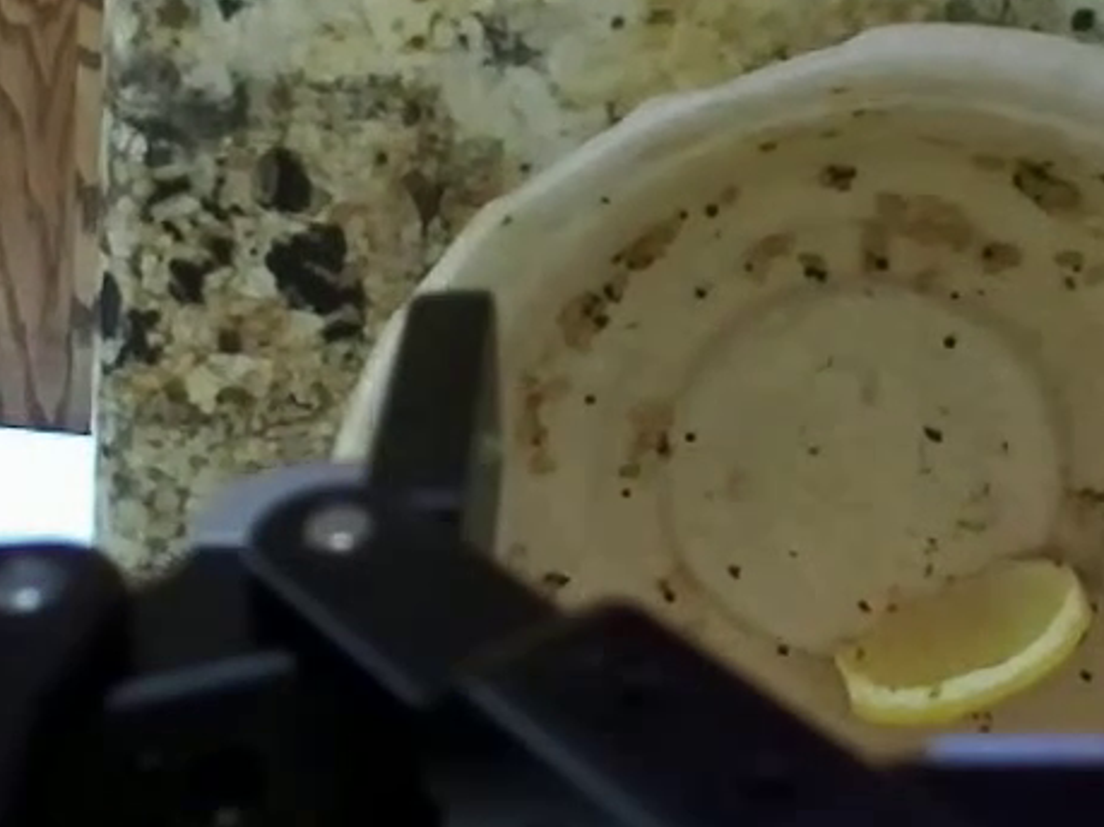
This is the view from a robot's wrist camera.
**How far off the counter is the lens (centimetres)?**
~34 cm

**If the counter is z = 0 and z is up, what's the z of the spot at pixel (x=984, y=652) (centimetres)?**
~2 cm

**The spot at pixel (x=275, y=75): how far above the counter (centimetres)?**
~0 cm

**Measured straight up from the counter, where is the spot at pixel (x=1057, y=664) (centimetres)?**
~2 cm

